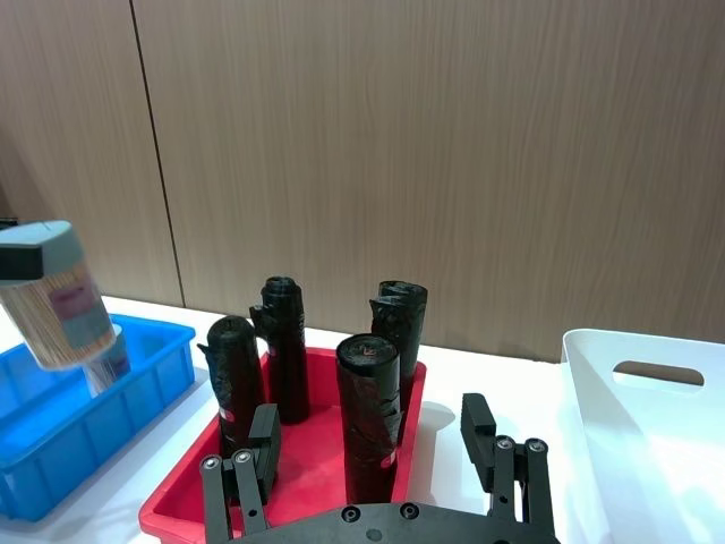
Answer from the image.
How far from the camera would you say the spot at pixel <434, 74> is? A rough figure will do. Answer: 516 millimeters
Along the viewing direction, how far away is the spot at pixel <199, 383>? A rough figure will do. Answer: 561 millimeters
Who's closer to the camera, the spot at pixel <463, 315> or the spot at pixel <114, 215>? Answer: the spot at pixel <463, 315>
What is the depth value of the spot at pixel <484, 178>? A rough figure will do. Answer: 541 millimeters
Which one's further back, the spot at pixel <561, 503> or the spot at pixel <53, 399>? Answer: the spot at pixel <53, 399>
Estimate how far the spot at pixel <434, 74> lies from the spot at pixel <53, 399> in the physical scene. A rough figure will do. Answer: 596 millimeters
